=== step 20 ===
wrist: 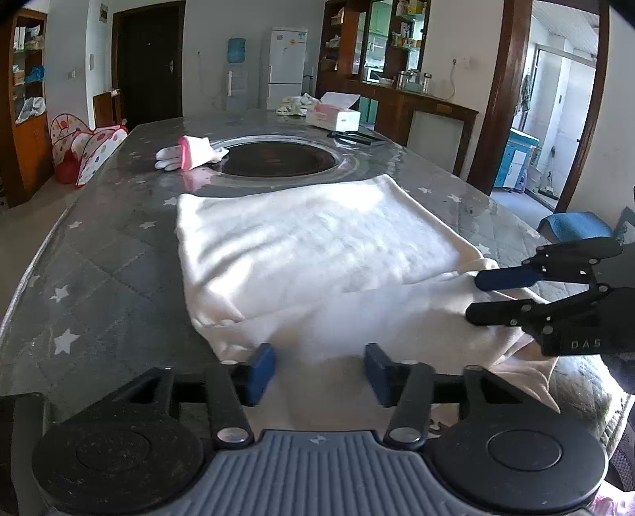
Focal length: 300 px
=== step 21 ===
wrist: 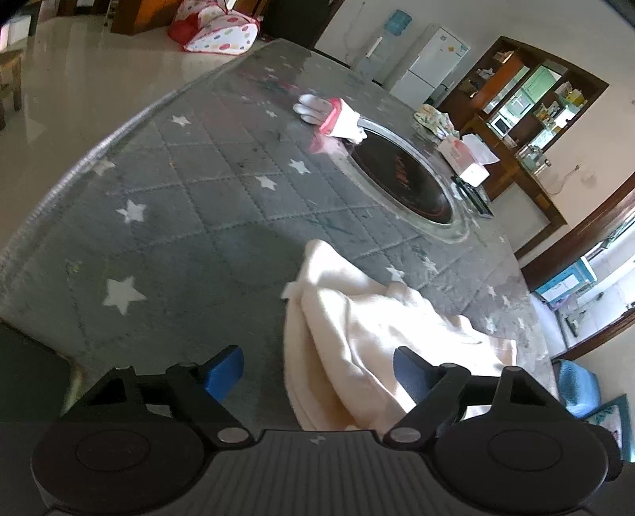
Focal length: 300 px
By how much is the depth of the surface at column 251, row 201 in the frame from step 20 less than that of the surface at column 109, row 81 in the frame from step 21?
903 mm
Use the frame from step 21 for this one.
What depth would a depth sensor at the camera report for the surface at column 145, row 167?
202 mm
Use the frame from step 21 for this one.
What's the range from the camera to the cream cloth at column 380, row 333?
192 mm
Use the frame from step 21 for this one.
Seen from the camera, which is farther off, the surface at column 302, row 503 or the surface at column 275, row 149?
the surface at column 275, row 149
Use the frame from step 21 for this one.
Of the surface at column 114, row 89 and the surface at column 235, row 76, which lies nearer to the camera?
the surface at column 235, row 76
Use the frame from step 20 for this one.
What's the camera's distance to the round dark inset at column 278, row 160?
477 mm
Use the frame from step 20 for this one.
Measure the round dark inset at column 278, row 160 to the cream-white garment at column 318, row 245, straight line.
283 mm
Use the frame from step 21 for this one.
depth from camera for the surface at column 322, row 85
531 mm
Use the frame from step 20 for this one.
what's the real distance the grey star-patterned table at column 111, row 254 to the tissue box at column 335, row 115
606 mm
